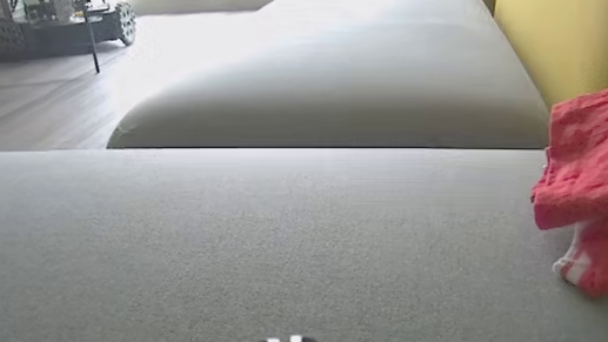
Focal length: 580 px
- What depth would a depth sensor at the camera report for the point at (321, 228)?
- approximately 0.354 m
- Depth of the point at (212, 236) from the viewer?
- approximately 0.351 m
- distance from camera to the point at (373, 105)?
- approximately 0.718 m
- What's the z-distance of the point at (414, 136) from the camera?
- approximately 0.691 m
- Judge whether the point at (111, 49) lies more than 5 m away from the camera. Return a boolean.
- false
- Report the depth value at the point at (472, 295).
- approximately 0.283 m
